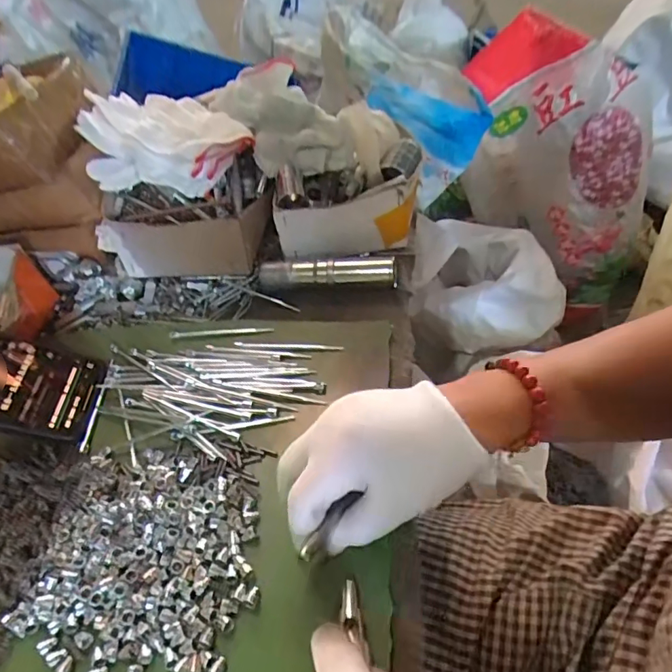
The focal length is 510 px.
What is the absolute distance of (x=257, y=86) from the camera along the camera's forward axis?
0.497 metres

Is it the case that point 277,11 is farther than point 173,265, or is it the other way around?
point 277,11

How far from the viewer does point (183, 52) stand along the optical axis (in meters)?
1.079

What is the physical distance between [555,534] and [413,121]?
603mm

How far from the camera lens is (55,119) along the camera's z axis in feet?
1.469

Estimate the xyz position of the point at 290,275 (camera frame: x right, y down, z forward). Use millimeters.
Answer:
(-41, -54, 452)

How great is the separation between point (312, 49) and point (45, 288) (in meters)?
0.876

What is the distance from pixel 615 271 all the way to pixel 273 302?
924 millimetres

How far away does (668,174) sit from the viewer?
1095 millimetres

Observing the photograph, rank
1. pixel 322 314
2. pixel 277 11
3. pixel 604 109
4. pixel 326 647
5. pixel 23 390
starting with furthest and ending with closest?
pixel 277 11
pixel 604 109
pixel 322 314
pixel 23 390
pixel 326 647

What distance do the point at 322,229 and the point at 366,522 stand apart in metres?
0.271

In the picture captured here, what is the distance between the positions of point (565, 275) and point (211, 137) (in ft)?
2.789

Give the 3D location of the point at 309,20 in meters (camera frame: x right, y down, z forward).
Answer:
(-0.064, -0.778, 1.251)

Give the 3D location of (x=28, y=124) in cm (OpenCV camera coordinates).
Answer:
(-25.7, -17.7, 42.4)

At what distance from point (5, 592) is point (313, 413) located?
21.4 centimetres

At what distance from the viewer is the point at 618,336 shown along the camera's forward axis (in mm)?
341

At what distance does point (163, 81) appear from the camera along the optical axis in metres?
1.127

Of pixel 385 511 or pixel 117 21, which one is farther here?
pixel 117 21

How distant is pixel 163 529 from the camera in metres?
0.313

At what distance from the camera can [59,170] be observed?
447 mm

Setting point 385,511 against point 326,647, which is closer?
point 326,647

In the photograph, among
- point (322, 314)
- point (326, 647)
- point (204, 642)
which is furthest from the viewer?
point (322, 314)

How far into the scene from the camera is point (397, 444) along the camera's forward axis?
266 millimetres
